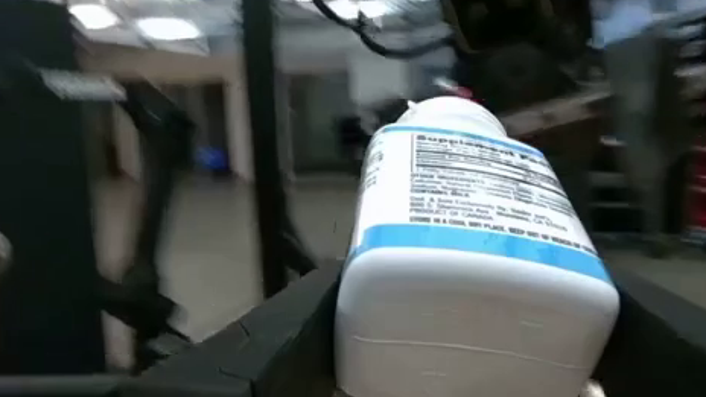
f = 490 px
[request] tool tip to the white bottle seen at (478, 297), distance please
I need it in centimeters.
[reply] About 2.6 centimeters straight-line.
